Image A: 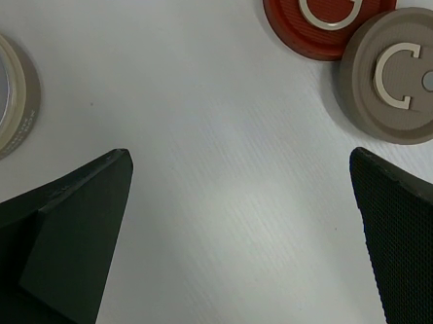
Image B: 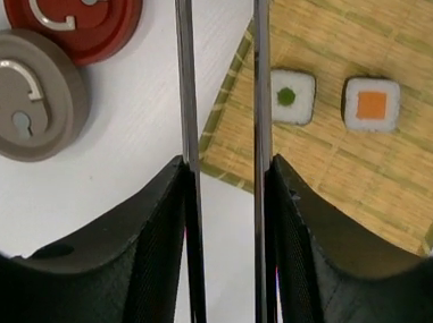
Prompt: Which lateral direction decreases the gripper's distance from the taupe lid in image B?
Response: Left

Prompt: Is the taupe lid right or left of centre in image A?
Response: Right

